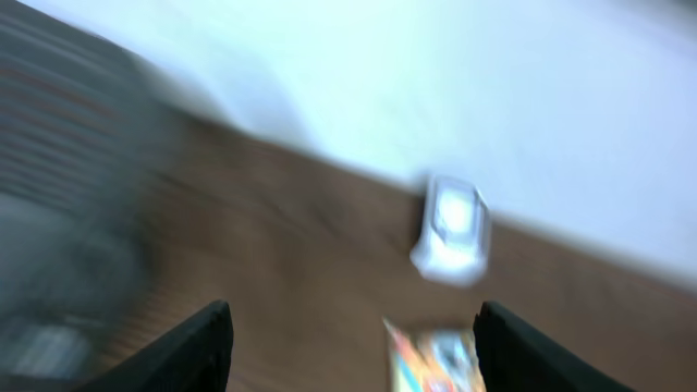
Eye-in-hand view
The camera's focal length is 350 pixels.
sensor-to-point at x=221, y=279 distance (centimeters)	44
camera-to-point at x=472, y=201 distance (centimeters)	52
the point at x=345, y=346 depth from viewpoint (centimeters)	44
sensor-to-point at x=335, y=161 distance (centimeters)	59
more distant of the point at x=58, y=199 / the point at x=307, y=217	point at x=307, y=217
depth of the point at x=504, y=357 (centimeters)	8
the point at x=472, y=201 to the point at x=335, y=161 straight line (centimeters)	23
